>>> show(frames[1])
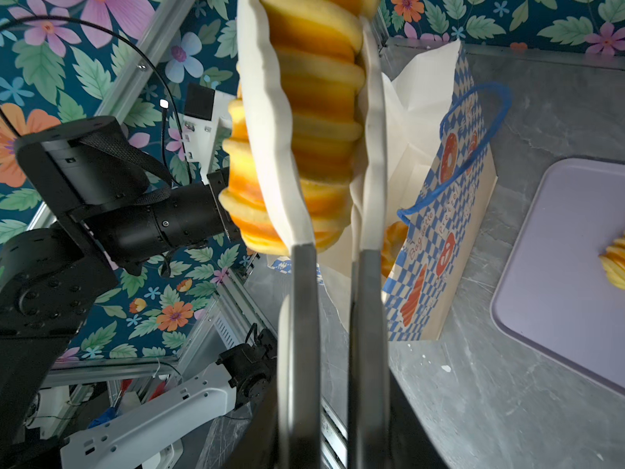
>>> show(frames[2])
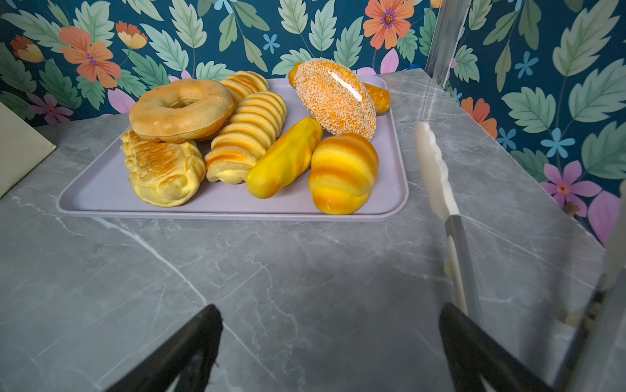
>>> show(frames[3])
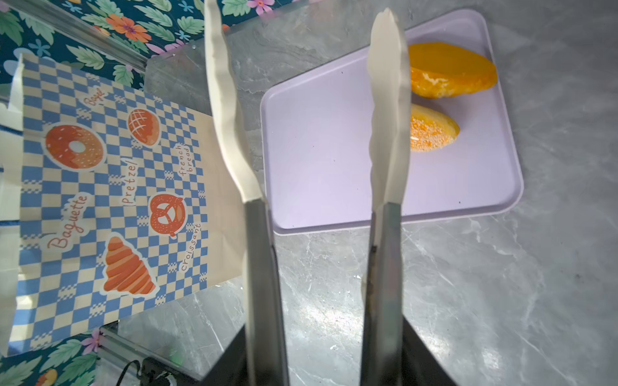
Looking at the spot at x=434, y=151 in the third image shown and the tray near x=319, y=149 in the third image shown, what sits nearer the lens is the spot at x=434, y=151 in the third image shown.
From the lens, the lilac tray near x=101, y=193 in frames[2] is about 254 mm away.
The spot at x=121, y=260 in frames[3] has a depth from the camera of 262 mm.
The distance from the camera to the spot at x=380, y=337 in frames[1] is 64 mm.
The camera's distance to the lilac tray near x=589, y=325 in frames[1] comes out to 318 mm.
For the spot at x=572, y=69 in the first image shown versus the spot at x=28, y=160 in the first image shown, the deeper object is the spot at x=572, y=69 in the first image shown.
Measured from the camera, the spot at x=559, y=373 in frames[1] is 327 mm away.
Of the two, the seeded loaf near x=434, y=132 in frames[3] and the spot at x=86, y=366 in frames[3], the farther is the spot at x=86, y=366 in frames[3].
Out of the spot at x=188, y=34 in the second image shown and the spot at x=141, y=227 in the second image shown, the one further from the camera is the spot at x=188, y=34 in the second image shown.
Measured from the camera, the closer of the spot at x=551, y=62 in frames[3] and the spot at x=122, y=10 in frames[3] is the spot at x=551, y=62 in frames[3].
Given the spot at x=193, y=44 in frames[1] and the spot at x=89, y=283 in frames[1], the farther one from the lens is the spot at x=193, y=44 in frames[1].
